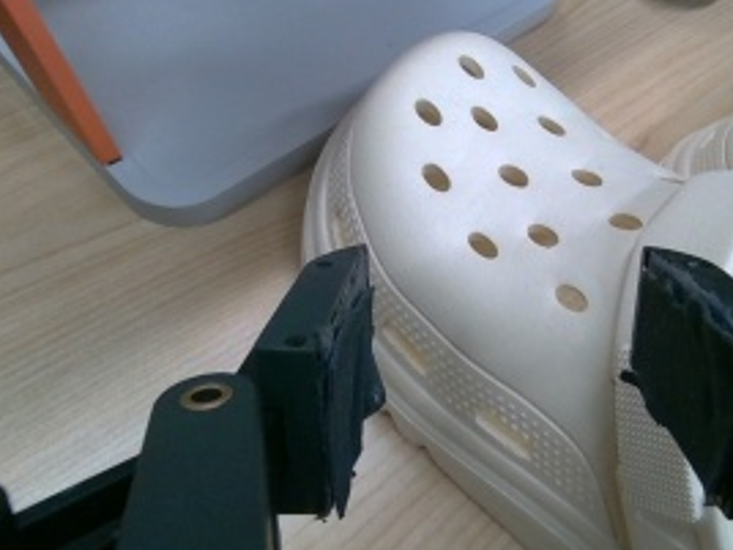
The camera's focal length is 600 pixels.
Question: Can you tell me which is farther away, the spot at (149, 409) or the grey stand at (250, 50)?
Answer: The grey stand at (250, 50) is the farther one.

